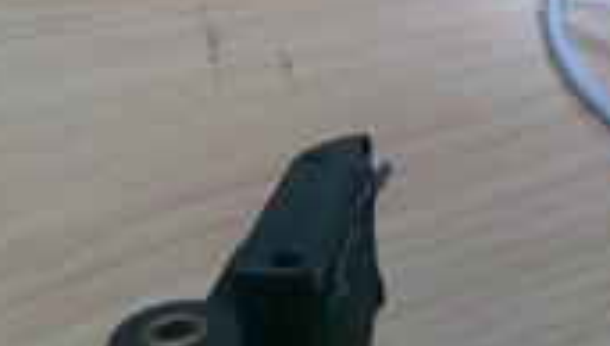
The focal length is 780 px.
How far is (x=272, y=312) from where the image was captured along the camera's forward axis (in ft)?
0.25

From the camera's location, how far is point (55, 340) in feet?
0.64

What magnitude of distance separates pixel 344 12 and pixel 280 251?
18.9 centimetres

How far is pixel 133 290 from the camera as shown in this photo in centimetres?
20.0

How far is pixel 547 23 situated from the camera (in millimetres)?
239

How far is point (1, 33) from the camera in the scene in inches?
10.52

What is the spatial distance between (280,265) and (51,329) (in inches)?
5.20

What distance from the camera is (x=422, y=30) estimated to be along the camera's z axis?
248 mm

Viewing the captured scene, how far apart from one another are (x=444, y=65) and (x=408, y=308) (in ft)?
0.28

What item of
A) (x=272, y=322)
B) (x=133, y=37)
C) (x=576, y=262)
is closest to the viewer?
(x=272, y=322)

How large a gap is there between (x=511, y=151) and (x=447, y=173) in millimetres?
20

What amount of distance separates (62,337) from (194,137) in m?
0.07

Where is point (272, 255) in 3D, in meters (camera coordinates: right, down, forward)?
(-0.003, 0.008, 0.078)

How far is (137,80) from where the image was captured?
0.25 m

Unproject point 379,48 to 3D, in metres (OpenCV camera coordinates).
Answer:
(0.024, -0.040, 0.245)

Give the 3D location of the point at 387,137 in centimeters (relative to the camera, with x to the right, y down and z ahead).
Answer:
(2.4, -1.0, 22.1)

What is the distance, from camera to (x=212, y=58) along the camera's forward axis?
0.25 metres

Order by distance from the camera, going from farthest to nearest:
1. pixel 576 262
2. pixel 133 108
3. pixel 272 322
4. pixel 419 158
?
pixel 133 108 > pixel 419 158 > pixel 576 262 > pixel 272 322

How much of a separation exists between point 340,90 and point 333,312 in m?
0.16

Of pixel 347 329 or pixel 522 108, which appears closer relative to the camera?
pixel 347 329

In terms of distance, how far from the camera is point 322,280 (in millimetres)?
78

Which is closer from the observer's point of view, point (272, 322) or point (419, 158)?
point (272, 322)

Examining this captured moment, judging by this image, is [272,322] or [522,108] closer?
[272,322]
